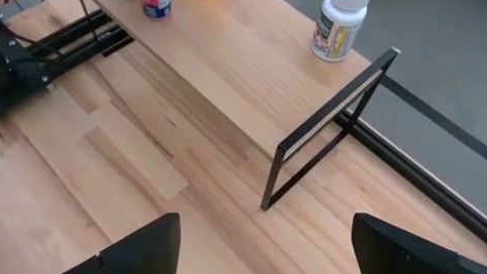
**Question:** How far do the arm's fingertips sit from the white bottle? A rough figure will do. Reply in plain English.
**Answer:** The white bottle sits 336 millimeters from the gripper's fingertips.

